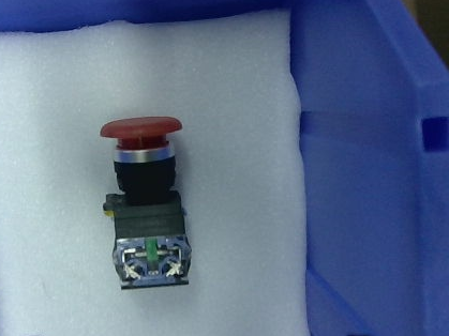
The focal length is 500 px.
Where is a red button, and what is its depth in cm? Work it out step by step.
Pixel: (139, 132)
Endpoints: (102, 136), (178, 130)
Span in the image = sqrt((178 - 102)^2 + (136 - 130)^2) = 76 px
Physical span: about 3.5 cm
Depth = focal length * physical span / span in the image = 500 * 3.5 / 76 = 23.0 cm
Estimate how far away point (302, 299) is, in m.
0.273
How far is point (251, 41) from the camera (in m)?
0.252
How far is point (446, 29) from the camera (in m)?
0.279
